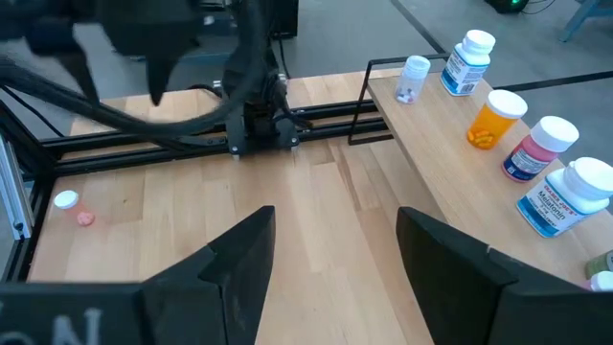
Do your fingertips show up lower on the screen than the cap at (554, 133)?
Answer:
yes
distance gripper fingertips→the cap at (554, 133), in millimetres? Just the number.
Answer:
334
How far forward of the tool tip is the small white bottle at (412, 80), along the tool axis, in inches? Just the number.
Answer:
13.8
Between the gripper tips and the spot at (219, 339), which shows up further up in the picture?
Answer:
the gripper tips
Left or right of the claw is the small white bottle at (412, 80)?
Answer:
right
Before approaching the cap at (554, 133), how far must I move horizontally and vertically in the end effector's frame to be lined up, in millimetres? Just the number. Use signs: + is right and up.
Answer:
[251, -22]
